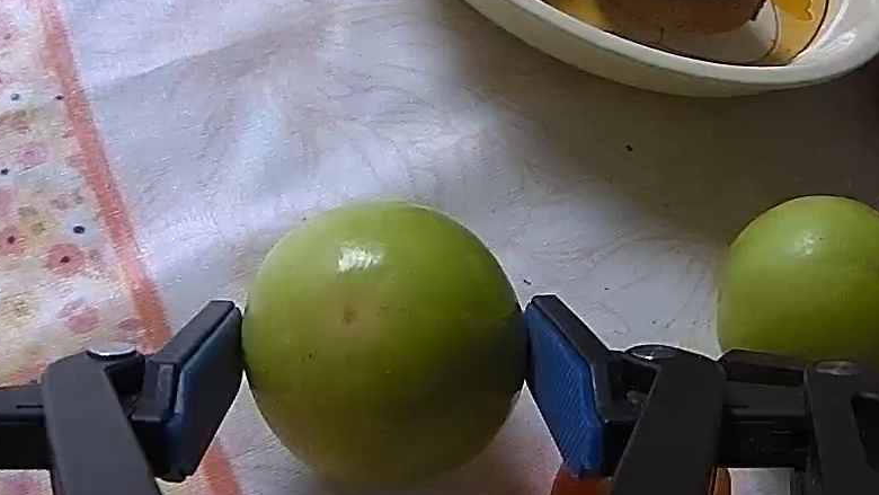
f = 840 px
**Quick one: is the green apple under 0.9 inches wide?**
No

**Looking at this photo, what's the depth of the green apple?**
4.9 inches from the camera.

